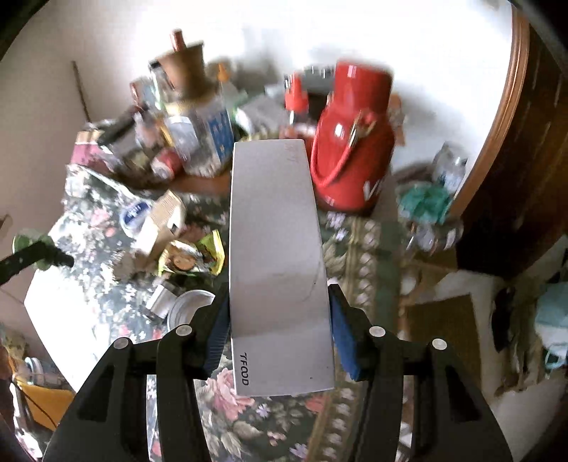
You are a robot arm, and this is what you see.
> Does the spot at pixel x=234, y=74 lie farther from the camera than the spot at pixel x=120, y=189? (yes/no)
Yes
> Camera distance of the spot at pixel x=226, y=239 in m? No need to be exact. Just the number.
0.30
> Depth reading at the spot at pixel x=341, y=391 in m? No need to be exact. Just the number.
0.17
> Tell me how far into the scene the spot at pixel x=411, y=106 sits, measured from the camera. (in m) No need to be exact. Just the number.
0.41
